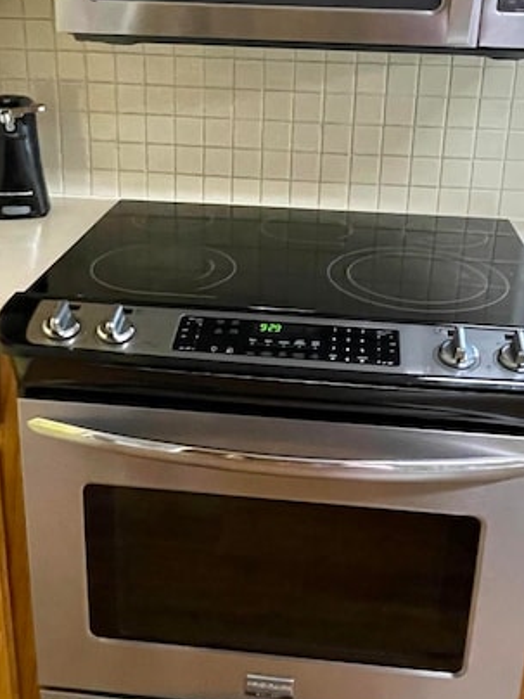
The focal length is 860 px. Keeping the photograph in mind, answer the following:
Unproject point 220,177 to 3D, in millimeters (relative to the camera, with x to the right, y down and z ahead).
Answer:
(-89, -370, 1809)

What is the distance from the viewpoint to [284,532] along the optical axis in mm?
1338

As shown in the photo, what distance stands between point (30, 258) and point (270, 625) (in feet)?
2.39

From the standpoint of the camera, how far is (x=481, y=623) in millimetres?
1337

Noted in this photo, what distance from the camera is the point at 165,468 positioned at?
129 centimetres

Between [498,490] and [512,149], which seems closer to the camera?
[498,490]

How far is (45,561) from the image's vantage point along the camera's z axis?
140 cm

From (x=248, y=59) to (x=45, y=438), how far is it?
881mm

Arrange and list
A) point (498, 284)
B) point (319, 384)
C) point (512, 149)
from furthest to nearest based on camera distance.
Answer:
point (512, 149) > point (498, 284) > point (319, 384)

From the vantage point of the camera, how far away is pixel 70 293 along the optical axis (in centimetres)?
132

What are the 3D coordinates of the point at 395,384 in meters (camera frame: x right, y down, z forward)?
(0.18, 0.05, 1.17)

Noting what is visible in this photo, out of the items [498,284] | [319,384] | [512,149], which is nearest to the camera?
[319,384]

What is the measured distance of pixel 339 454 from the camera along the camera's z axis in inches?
48.8

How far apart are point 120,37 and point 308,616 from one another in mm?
975

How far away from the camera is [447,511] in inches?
49.7

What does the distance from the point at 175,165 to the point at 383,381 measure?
2.78 ft

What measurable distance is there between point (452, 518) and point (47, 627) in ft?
2.25

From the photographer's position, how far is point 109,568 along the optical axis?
1410mm

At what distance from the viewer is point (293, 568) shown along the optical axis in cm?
137

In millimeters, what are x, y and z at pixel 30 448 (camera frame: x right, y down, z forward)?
(-351, 147, 1323)

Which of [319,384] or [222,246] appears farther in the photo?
[222,246]

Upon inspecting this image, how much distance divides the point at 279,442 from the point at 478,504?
0.30 metres

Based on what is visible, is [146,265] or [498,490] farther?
[146,265]
